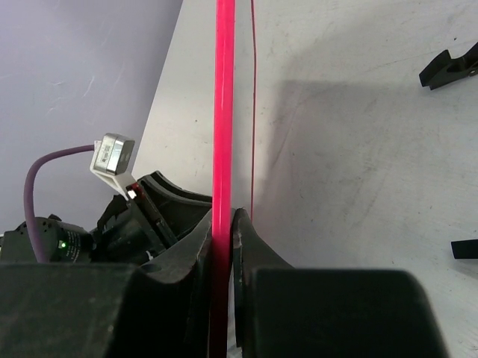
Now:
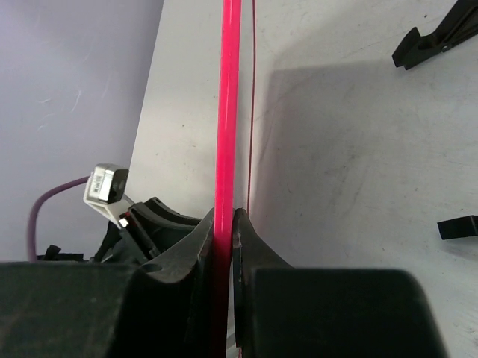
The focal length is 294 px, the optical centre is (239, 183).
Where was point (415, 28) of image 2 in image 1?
[446, 51]
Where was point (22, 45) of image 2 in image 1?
[40, 26]
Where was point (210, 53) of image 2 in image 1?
hidden
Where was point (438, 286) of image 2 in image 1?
[445, 302]
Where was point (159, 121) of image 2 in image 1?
[171, 114]
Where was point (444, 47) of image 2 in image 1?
[472, 71]
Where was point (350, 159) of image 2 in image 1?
[366, 171]
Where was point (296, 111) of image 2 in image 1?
[315, 119]
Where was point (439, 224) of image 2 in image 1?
[453, 243]
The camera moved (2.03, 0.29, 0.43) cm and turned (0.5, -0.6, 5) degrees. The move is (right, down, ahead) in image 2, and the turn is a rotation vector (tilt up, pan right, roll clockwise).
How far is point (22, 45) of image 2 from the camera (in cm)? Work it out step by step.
Same point in image 1: (40, 26)
Lens distortion: small
With the camera's turn undone = (40, 26) rotated by (-0.5, 0.6, -5) degrees = (33, 48)
Disparity in x = 33 - 22 = 11 px
Pixels from centre = 33 - 239 = -206 px
Depth = (focal length × move right - pixels from centre × move ahead) / disparity = (294 × 2.03 - (-206) × 0.43) / 11 = (596.82 - (-88.58)) / 11 = 685.4 / 11 = 62.3 cm
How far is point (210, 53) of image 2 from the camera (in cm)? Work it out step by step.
Same point in image 1: hidden, so can't triangulate
Depth by eye ≈ 52.3 cm
